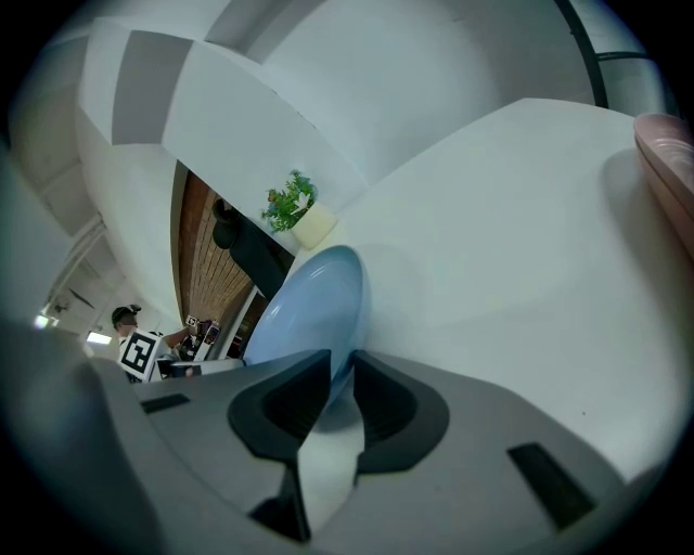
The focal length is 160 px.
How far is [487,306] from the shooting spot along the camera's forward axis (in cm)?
9.1

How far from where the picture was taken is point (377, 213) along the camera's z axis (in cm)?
29.8

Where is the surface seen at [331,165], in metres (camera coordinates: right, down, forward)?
(-0.038, -0.286, 0.388)

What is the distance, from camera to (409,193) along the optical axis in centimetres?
25.8

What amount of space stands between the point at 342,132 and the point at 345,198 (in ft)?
0.583

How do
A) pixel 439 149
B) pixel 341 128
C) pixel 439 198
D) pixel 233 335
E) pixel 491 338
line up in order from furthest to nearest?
1. pixel 233 335
2. pixel 341 128
3. pixel 439 149
4. pixel 439 198
5. pixel 491 338

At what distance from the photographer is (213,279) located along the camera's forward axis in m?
1.309

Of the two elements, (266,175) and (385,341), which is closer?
(385,341)

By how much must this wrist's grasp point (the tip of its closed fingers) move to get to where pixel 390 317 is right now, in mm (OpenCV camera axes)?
(49, -12, 40)

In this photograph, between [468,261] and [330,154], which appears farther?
[330,154]

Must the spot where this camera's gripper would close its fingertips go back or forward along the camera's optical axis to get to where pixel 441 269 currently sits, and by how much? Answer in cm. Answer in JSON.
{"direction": "forward", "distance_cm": 3.0}

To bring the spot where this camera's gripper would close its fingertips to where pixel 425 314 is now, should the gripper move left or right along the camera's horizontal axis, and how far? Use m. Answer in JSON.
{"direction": "right", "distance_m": 0.072}

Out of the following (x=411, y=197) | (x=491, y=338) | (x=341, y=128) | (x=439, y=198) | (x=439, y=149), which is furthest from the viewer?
(x=341, y=128)

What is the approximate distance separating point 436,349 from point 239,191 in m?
0.656

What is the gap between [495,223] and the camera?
0.117 m

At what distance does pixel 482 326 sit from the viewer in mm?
87

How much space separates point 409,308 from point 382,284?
0.048 meters

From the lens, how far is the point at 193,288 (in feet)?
5.157

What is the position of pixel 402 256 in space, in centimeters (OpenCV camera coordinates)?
(6.6, -2.0, 18.3)

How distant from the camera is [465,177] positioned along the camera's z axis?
17.8 cm

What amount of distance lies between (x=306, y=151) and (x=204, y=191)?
29.47 inches

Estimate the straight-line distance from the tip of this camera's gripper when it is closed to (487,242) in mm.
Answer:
152

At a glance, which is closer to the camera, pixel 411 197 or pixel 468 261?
pixel 468 261

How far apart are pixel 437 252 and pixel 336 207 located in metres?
0.387

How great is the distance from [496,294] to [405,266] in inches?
3.69

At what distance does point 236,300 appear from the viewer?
1181 mm

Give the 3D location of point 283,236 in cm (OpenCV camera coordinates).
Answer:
(-23.9, -14.1, 60.4)
